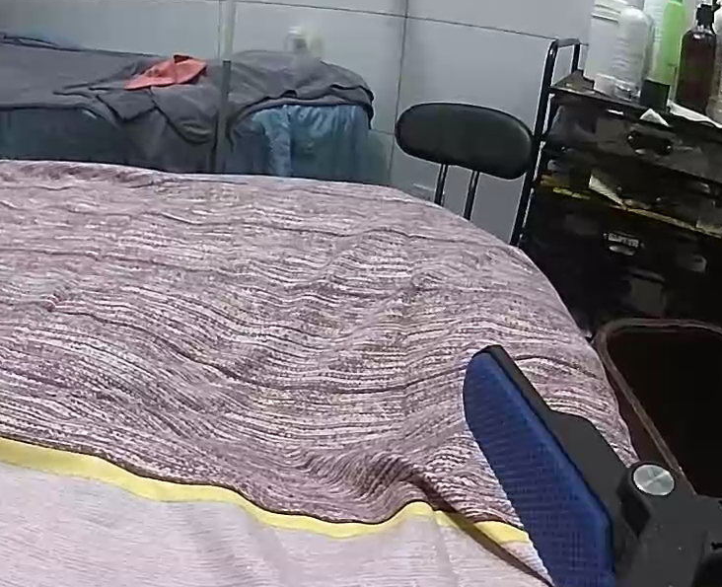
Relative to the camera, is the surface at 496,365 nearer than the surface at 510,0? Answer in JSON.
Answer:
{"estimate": true}
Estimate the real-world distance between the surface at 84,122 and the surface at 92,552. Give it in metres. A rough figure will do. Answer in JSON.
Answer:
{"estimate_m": 0.94}
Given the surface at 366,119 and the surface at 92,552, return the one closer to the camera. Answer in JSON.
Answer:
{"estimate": "surface at 92,552"}
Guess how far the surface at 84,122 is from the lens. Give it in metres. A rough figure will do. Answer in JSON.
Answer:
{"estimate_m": 0.96}
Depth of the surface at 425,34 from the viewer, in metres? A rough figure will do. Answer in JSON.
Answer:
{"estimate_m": 1.37}
